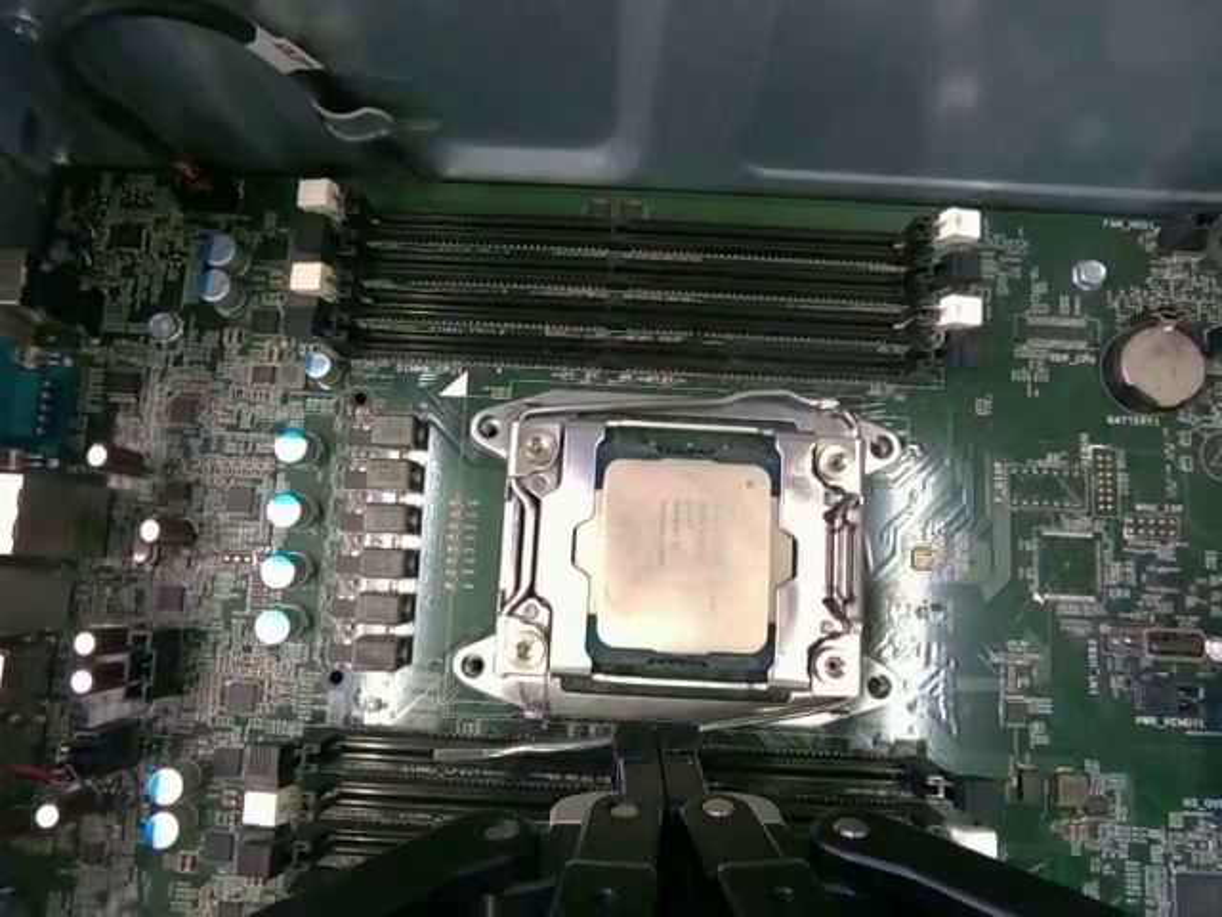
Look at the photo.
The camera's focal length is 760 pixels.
Any idea how far the silver cpu cover @ (531, 545) is from the coin battery @ (1159, 362)? Round it. Don't use digits.
Sixteen centimetres.
distance from camera to the coin battery @ (1159, 362)? Round it. Don't use digits.
Eighteen centimetres.
Can the hand, opened 5 centimetres, get around the coin battery @ (1159, 362)?
Yes.
How far does the silver cpu cover @ (531, 545) lie from the point of view of this shot? Round it. Don't use digits.
Seventeen centimetres.
